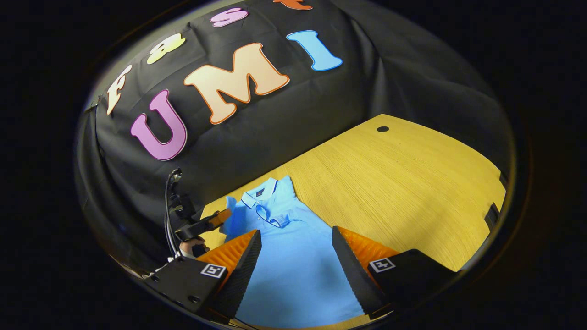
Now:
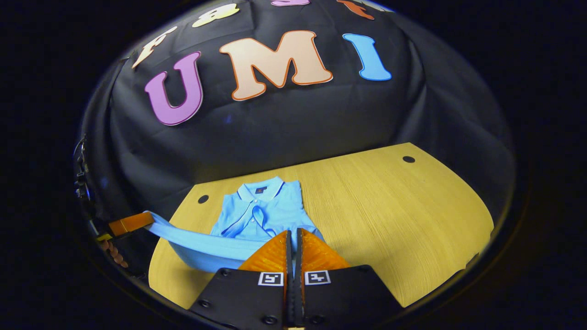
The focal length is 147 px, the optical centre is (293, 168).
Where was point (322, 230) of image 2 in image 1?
[315, 210]
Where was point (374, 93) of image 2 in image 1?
[332, 81]
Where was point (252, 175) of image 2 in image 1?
[251, 182]
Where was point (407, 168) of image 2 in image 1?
[382, 137]
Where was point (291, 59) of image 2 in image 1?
[248, 74]
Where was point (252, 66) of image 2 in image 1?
[217, 90]
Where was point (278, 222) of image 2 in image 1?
[278, 213]
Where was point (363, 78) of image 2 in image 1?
[317, 71]
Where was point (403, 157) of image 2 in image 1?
[377, 129]
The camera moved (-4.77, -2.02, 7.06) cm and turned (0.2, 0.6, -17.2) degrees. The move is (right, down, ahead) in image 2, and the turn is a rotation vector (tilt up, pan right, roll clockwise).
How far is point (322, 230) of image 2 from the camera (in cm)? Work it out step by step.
In image 1: (315, 210)
Lens distortion: too large to triangulate
Estimated depth ≈ 30.3 cm
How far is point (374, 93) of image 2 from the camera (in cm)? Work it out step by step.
In image 1: (332, 81)
Lens distortion: too large to triangulate
Estimated depth ≈ 46.4 cm
